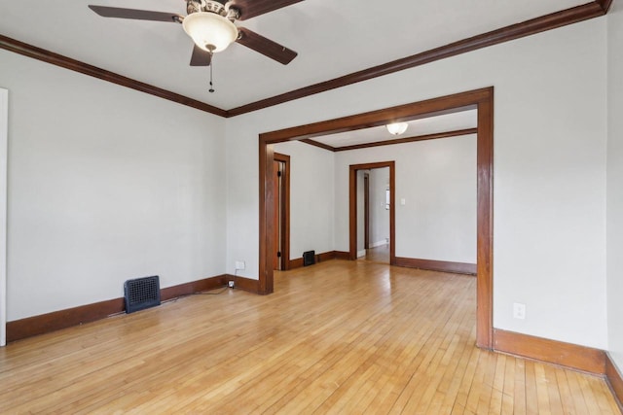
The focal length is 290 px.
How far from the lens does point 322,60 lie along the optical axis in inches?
114

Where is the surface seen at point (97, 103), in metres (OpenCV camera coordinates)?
(-2.28, -1.11, 3.12)

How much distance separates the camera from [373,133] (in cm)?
547

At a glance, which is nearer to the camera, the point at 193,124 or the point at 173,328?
the point at 173,328

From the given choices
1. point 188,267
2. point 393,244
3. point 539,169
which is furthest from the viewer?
point 393,244

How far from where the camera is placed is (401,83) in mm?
2926

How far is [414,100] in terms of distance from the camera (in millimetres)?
2848

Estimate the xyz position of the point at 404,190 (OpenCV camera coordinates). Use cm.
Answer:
(187, -35, 591)

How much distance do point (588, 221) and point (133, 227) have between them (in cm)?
427

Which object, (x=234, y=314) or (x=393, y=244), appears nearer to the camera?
(x=234, y=314)

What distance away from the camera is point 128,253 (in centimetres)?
337

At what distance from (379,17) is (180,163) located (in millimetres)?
2933

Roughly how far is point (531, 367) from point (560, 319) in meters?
0.42

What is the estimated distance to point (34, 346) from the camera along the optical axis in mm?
2498

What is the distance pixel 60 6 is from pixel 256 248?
3064 mm

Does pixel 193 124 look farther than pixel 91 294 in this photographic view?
Yes

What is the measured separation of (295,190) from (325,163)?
4.03ft

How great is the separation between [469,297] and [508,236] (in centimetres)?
179

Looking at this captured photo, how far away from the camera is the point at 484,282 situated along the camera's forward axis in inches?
97.3

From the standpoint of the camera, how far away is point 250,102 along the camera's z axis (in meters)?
4.11

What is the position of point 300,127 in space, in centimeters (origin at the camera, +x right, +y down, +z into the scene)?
(-14, -101, 370)

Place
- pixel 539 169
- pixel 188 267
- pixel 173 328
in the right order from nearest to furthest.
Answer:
pixel 539 169 < pixel 173 328 < pixel 188 267

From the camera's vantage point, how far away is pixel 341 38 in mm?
2525
